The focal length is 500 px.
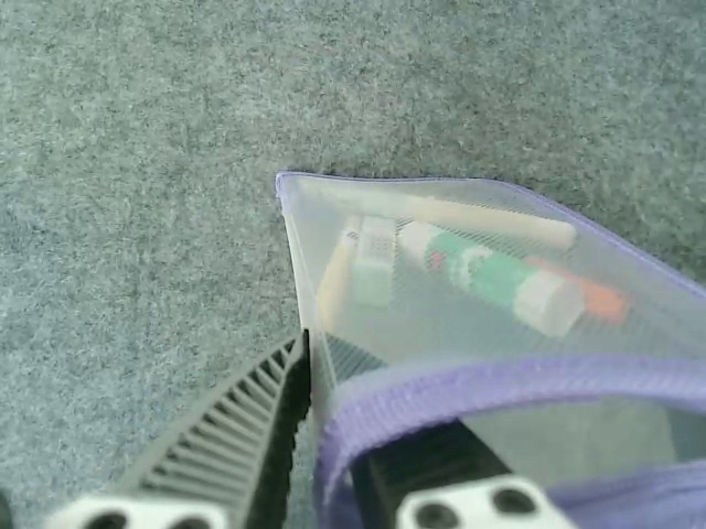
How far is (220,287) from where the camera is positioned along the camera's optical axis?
0.273 meters

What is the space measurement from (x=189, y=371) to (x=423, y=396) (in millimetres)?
209

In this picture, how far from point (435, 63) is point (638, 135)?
13.1cm

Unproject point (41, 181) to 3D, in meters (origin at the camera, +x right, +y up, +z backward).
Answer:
(-0.167, 0.046, -0.268)

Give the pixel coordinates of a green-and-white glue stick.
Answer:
(485, 277)

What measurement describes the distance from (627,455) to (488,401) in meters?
0.227

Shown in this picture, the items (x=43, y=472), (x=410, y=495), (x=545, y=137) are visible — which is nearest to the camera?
(x=410, y=495)

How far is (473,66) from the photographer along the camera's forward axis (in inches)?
11.65

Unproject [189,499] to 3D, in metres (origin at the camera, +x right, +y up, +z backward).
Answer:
(-0.025, -0.036, -0.076)

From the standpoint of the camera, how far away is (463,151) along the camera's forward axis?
0.957ft

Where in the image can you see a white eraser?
[375, 259]

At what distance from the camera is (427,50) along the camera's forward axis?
29.4 cm

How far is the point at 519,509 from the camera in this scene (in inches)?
2.92

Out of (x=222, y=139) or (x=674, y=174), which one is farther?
(x=674, y=174)

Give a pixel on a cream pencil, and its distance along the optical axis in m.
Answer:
[496,218], 0.251 m

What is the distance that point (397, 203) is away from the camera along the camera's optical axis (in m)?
0.256

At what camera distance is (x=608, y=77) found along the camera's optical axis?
30.3cm

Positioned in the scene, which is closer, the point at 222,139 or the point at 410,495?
the point at 410,495

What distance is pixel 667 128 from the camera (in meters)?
0.305

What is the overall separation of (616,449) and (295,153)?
0.771 ft
